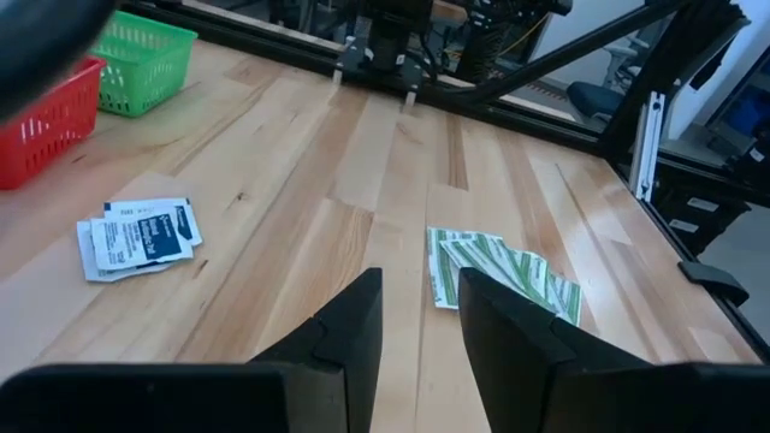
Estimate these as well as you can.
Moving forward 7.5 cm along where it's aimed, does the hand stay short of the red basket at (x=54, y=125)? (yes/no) yes
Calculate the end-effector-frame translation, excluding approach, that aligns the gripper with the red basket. left 23.2 cm, then up 2.7 cm
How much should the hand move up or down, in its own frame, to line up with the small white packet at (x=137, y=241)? down 3.6 cm
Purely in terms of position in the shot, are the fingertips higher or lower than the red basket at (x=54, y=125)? lower
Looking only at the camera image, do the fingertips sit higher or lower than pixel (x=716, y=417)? higher
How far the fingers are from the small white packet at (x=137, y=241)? around 20.3 cm
